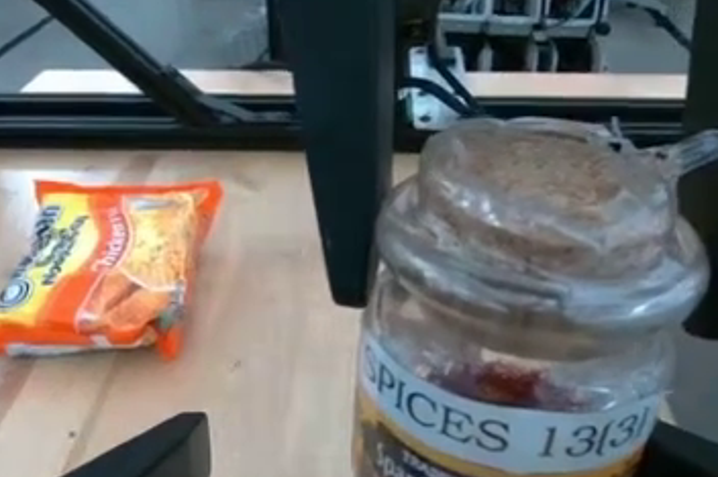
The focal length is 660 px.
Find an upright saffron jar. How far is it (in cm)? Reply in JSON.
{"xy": [529, 361], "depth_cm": 7.1}
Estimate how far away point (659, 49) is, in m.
2.946
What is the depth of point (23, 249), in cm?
43.9
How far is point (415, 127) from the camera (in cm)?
53.0
